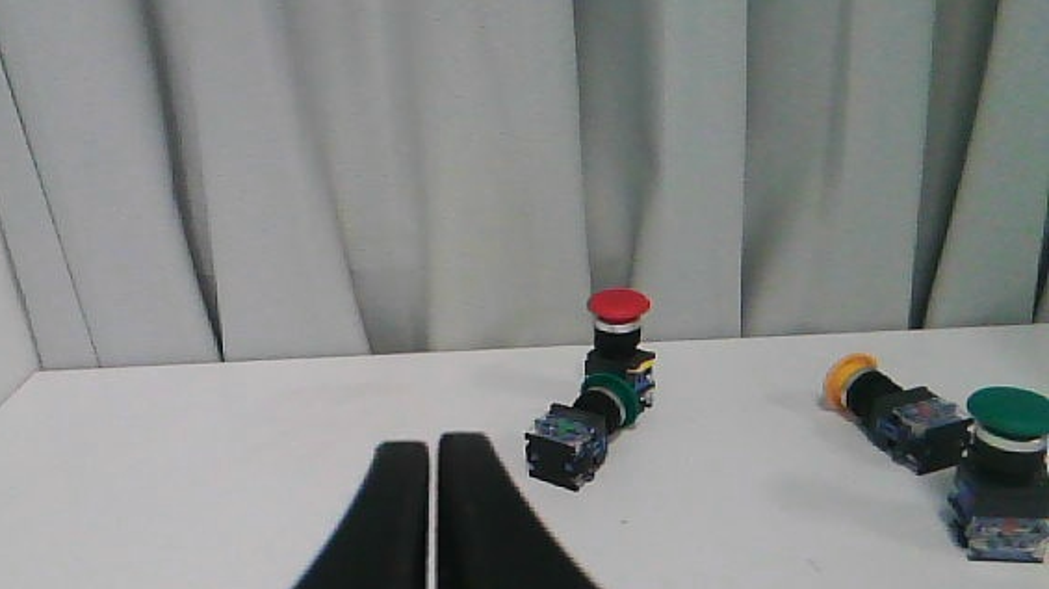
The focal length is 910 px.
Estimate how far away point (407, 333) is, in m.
0.711
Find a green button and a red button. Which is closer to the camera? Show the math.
Green button: pixel (1009, 411), depth: about 41.5 cm
Red button: pixel (617, 307), depth: about 56.1 cm
Compare the depths: 41.5 < 56.1
Closer: green button
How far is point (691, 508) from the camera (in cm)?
49.1
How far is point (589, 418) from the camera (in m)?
0.524
